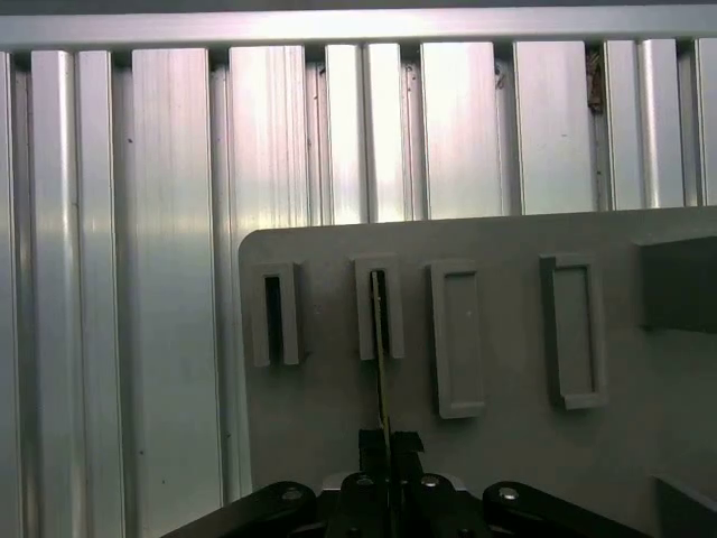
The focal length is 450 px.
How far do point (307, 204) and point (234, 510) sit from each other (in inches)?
4.64

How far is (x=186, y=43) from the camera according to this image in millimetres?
182

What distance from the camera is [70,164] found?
18.1 centimetres

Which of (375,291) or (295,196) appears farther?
(295,196)

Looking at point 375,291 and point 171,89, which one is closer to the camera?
point 375,291

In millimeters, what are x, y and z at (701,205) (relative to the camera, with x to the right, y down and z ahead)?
(148, -30, 188)

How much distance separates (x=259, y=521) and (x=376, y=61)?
0.172 metres

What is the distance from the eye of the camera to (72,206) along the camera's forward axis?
0.180 metres

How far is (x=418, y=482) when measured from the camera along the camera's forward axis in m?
0.116

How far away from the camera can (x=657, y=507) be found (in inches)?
6.92

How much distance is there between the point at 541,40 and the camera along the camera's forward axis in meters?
0.188

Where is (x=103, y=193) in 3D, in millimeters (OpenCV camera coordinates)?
(-104, -34, 181)

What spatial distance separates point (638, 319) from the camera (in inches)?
7.02

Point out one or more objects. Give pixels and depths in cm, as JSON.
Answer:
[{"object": "ribbed aluminium table", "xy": [168, 224], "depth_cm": 18.1}]

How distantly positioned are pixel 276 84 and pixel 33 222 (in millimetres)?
115

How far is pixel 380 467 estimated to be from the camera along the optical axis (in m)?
0.129

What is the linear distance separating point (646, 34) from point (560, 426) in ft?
0.558
